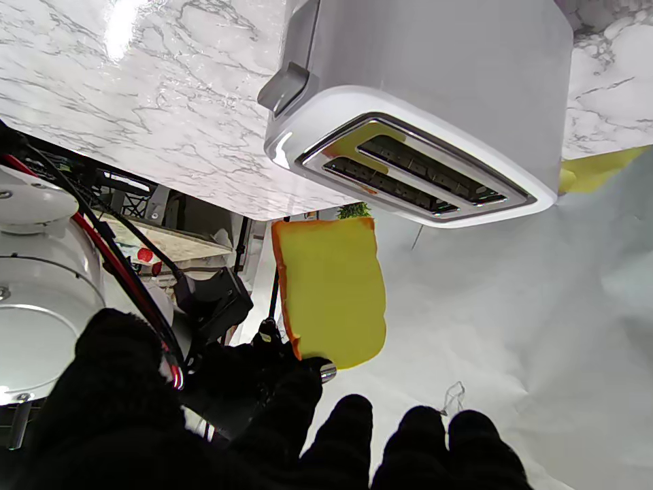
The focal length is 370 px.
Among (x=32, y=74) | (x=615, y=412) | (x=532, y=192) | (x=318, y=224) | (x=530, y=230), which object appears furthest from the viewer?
(x=530, y=230)

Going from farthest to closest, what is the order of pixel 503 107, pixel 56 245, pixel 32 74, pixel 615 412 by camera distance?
pixel 615 412
pixel 32 74
pixel 503 107
pixel 56 245

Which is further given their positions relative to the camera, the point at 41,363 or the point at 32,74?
the point at 32,74

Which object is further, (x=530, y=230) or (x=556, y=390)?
(x=530, y=230)

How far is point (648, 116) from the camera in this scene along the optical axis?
0.423 m

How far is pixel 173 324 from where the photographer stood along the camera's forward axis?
23.4cm

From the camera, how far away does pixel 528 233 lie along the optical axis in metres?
0.817

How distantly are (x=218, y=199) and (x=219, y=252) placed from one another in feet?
3.201

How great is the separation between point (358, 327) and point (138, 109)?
50.0 centimetres

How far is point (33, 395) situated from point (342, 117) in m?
0.217

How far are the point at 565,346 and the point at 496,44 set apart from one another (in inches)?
27.45

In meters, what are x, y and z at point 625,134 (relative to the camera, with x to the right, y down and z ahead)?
(0.360, -0.133, 0.459)

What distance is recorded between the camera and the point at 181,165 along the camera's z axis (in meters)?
0.788

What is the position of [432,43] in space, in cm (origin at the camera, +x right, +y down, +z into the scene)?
(6.0, -11.4, 21.6)

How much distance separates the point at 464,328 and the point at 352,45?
2.463 ft

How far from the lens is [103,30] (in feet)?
1.391

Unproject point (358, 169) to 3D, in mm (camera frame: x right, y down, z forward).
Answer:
(25, -58, 292)

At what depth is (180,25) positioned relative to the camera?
15.75 inches

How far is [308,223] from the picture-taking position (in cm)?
33.4

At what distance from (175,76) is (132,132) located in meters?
0.231

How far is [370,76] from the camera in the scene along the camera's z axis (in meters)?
0.199

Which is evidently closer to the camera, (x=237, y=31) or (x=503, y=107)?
(x=503, y=107)

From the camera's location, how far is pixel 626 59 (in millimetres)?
356
